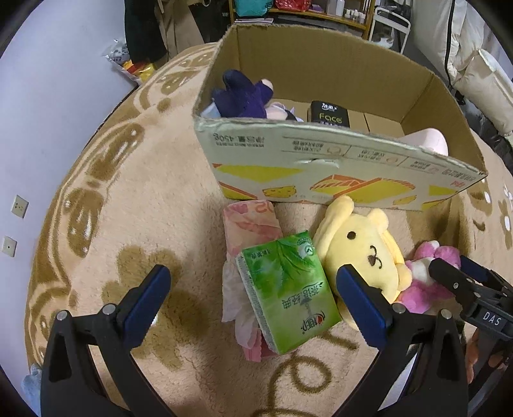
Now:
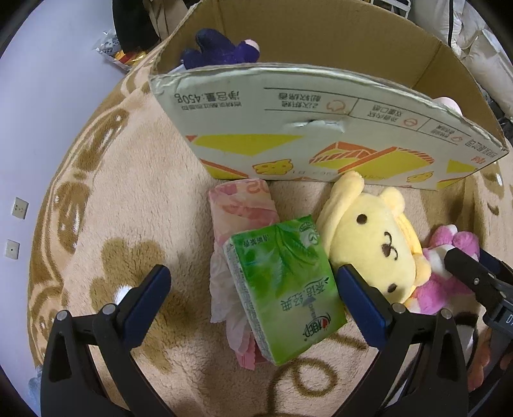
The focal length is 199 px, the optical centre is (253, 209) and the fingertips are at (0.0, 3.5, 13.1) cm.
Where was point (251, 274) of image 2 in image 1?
[258, 280]
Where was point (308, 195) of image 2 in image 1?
[307, 215]
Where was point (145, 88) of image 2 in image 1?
[160, 107]
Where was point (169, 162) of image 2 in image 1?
[185, 179]
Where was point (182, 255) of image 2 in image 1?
[197, 263]
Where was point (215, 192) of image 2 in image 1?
[229, 210]
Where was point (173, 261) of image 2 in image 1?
[188, 268]
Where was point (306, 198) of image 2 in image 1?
[305, 218]
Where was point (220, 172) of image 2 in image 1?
[234, 193]
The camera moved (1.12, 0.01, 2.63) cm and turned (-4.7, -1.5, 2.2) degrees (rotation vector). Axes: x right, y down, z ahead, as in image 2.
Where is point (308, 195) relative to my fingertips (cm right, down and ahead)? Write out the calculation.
Same point in image 1: (307, 215)
Lens distortion: small
With the camera's turn undone = (307, 215) rotated by (4.7, 1.5, -2.2) degrees = (313, 196)
Disparity in x = 313 - 308 = 5 px, too small to triangulate
Estimated depth: about 15.3 cm
Right of the camera: about 4.4 cm
Down from the camera: about -1.1 cm
Offset = (right, down, depth) - fingertips = (4.4, -1.1, 15.3) - (0.0, 3.5, 13.1) = (4.4, -4.6, 2.2) cm
Between the fingers? no
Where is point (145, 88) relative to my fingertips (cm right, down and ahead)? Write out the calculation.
Same point in image 1: (160, 107)
Lens distortion: too large to triangulate
Estimated depth: about 20.0 cm
Right of the camera: about -14.6 cm
Down from the camera: about -16.2 cm
Offset = (right, down, depth) - fingertips = (-14.6, -16.2, 20.0) - (0.0, 3.5, 13.1) = (-14.6, -19.7, 6.9) cm
Between the fingers? no
